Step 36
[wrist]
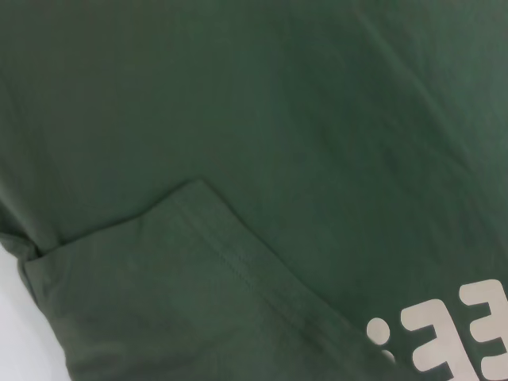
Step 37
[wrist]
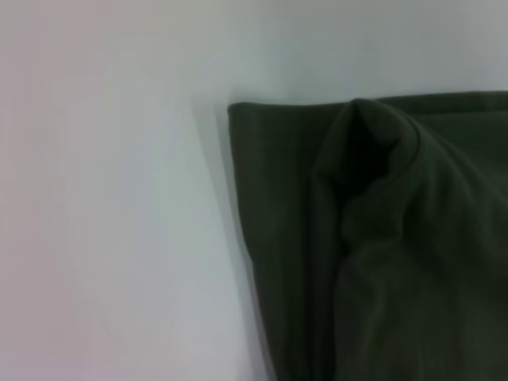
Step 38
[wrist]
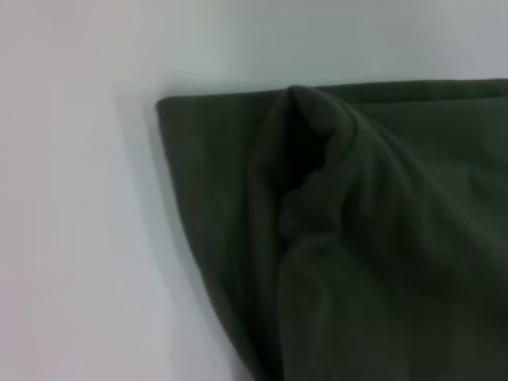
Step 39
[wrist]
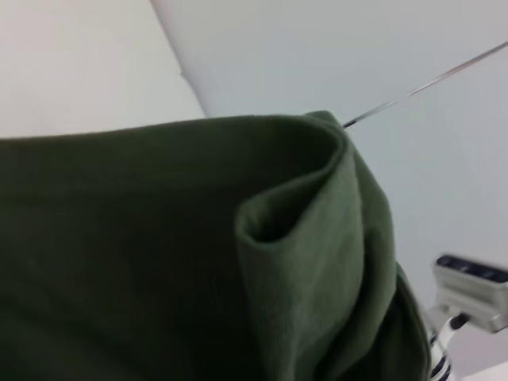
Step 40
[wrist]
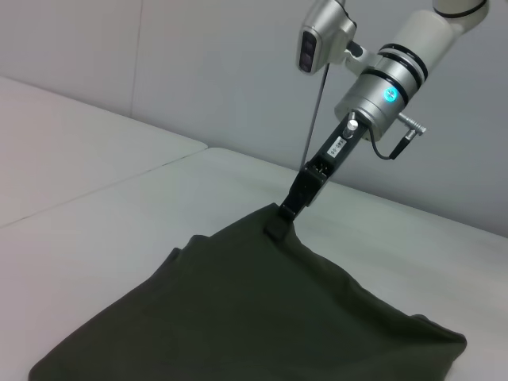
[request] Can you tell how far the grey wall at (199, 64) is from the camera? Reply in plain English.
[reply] The grey wall at (199, 64) lies at roughly 896 millimeters from the camera.
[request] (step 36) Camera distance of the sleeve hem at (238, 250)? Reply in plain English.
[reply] The distance between the lens and the sleeve hem at (238, 250) is 247 millimeters.
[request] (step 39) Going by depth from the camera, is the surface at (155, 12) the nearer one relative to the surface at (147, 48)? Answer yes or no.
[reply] no
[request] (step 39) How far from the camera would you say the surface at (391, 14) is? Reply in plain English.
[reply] The depth of the surface at (391, 14) is 661 millimeters.
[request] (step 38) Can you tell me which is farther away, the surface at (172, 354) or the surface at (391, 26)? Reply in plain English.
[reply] In terms of distance to the camera, between the surface at (172, 354) and the surface at (391, 26) the larger belongs to the surface at (391, 26).
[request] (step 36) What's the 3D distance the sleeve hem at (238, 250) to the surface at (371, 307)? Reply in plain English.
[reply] Taking depth into account, the sleeve hem at (238, 250) and the surface at (371, 307) are 76 millimeters apart.
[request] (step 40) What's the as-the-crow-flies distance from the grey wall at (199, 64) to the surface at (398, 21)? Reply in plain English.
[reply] Measured in 3D, the distance from the grey wall at (199, 64) to the surface at (398, 21) is 353 millimeters.
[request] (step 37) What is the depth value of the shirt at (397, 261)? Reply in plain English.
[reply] The camera is separated from the shirt at (397, 261) by 196 millimeters.
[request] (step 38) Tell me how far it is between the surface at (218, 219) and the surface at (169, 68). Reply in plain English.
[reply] A string stretched from the surface at (218, 219) to the surface at (169, 68) would measure 64 millimeters.
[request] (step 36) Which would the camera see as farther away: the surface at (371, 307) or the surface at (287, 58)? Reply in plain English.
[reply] Of the surface at (371, 307) and the surface at (287, 58), the one farther from the camera is the surface at (287, 58).
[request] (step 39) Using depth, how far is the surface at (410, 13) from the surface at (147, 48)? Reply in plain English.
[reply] The surface at (147, 48) lies at a distance from the surface at (410, 13) of about 351 millimeters.
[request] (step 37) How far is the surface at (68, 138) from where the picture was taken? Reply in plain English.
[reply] The camera is separated from the surface at (68, 138) by 182 millimeters.
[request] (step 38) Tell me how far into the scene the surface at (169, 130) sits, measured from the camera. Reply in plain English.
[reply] From where the picture was taken, the surface at (169, 130) is about 187 millimeters away.
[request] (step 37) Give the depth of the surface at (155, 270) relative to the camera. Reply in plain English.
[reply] The z-distance from the camera to the surface at (155, 270) is 183 millimeters.
